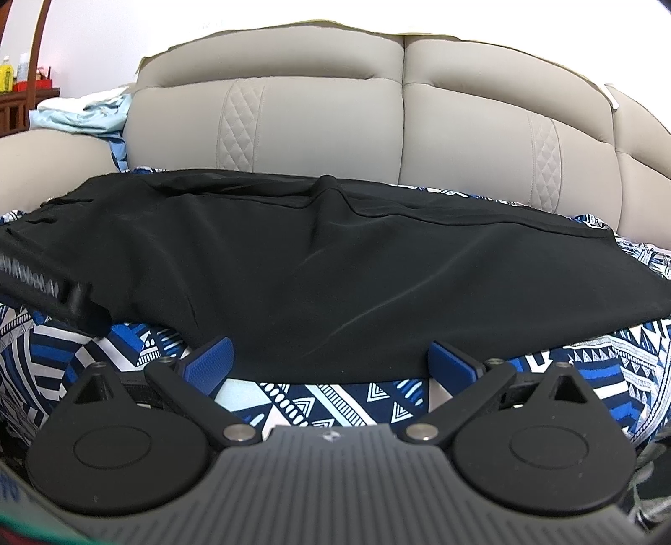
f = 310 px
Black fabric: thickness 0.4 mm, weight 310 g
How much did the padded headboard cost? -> The photo can't show what the headboard cost.
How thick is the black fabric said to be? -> 0.4 mm
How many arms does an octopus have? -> An octopus has eight arms.
Tell me the distance from the viewpoint to the spot at (147, 309). A rough figure will do. Use a full sentence. -> The camera depth at the spot at (147, 309) is 16 centimeters.
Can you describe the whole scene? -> A black piece of clothing or fabric is spread out on a bed with a padded, light grey headboard. A dark gripper with two fingers is in the foreground, and a light blue cloth lies at the left side of the bed. Behind it on the left, a few small items, including a yellow bottle, stand on a wooden surface.
Depth estimate for the patterned cover @ (336, 403), please. A rough figure will do. Use a full sentence. -> Along the camera's viewing axis, the patterned cover @ (336, 403) is 13 centimeters out.
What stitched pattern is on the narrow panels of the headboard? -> The narrow panels have a diamond-shaped quilted pattern.
